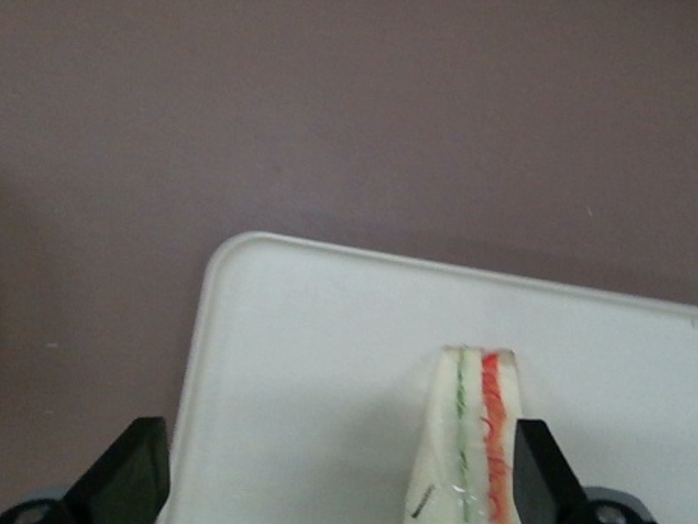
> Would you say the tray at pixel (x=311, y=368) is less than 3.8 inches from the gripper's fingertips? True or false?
False.
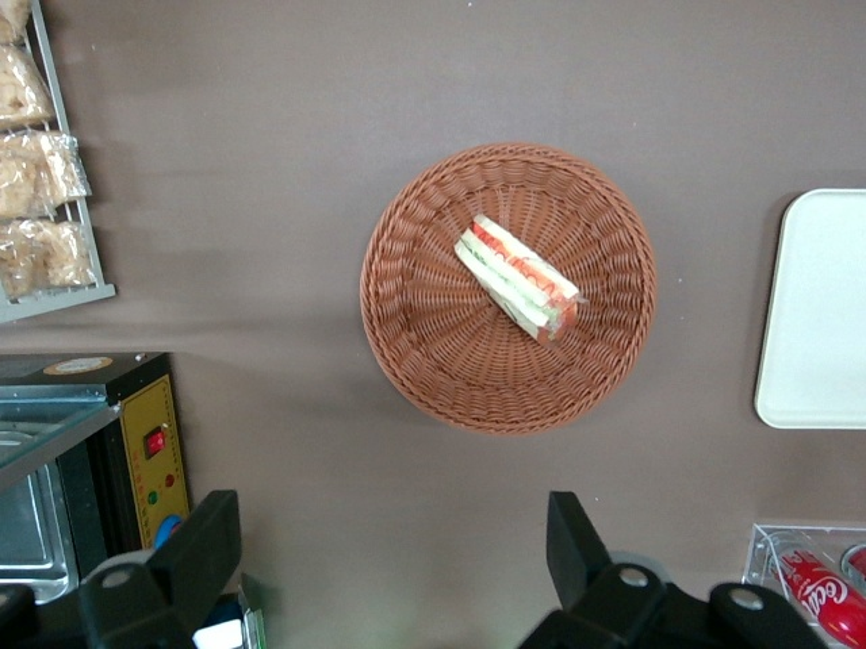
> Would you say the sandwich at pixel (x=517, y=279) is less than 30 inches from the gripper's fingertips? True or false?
True.
